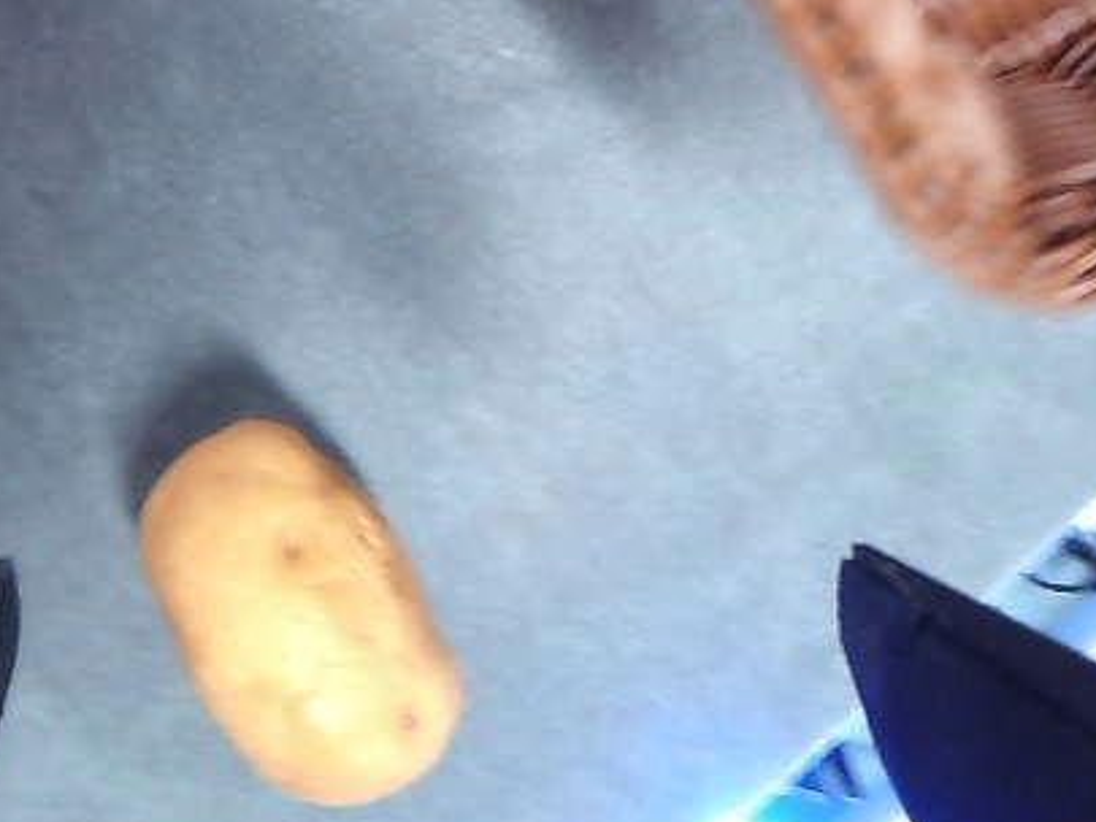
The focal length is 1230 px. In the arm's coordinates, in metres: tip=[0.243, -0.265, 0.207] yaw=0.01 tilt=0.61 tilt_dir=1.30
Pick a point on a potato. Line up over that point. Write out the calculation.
Potato: at (301, 612)
Going straight down, the gripper lands at: (314, 612)
Error right in the picture ≈ -0.003 m
Error up in the picture ≈ 0.000 m
Picture right, in the arm's axes = (cos(yaw), sin(yaw)) = (cos(0.01), sin(0.01)) = (1.000, 0.010)
Picture up, in the arm's axes = (-sin(yaw), cos(yaw)) = (-0.010, 1.000)
Move = error right × picture right + error up × picture up = -0.003 × (1.000, 0.010) + 0.000 × (-0.010, 1.000) = (-0.003, 0.000) m
New position = tip + move = (0.243, -0.265) + (-0.003, 0.000) = (0.240, -0.265) m
Distance to move = √((-0.003)² + 0.000²) = 0.003 m
Lined up already (within 0.02 m)? 0.003 < 0.02, so yes
